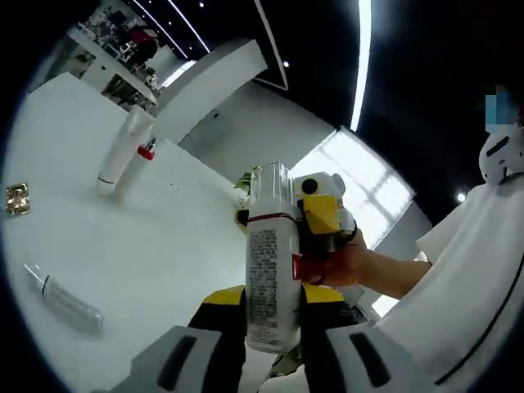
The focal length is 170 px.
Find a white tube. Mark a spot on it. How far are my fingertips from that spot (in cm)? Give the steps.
Where the fingertips would meet: at (266, 274), depth ≈ 12.4 cm
White tube: at (272, 258), depth ≈ 9.7 cm
Forward = object depth − fingertip depth = 9.7 − 12.4 = -2.7 cm
Right of the fingertips ≈ 0.4 cm
Down from the fingertips ≈ -2.1 cm
Distance = √(forward² + right² + down²) = √((-2.7)² + 0.4² + (-2.1)²) = 3.4 cm
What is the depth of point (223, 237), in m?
0.604
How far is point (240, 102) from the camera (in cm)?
310.4
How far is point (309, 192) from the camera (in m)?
0.228
